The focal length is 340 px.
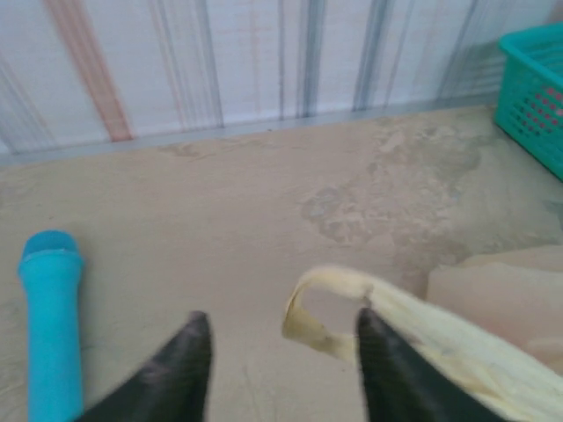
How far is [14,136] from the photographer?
443 millimetres

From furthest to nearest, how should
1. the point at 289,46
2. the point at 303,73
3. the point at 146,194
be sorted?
the point at 303,73, the point at 289,46, the point at 146,194

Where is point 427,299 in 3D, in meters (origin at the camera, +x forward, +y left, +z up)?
(0.309, -0.135, -0.082)

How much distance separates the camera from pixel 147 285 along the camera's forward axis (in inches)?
12.65

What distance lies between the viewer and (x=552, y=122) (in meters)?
0.38

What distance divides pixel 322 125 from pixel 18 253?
0.38 metres

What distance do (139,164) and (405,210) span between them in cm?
32.0

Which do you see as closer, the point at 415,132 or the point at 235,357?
the point at 235,357

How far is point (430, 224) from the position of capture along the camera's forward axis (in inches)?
14.33

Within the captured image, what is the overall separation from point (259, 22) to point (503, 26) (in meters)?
0.34

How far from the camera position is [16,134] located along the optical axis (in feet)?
1.45

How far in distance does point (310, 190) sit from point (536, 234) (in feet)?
0.79

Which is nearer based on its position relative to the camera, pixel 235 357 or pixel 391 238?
pixel 235 357

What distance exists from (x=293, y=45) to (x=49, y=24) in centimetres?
26.8

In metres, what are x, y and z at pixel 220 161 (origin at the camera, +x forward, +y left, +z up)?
(0.426, 0.071, 0.059)

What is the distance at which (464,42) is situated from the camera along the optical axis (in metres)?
0.47

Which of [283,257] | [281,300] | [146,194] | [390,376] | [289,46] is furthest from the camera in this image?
[289,46]

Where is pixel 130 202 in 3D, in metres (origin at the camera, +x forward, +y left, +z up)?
(0.384, 0.165, 0.007)

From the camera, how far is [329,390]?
26.5cm

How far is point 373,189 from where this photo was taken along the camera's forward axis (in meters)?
0.40

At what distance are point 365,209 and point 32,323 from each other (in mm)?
321

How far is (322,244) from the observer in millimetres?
349

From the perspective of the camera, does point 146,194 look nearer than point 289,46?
Yes
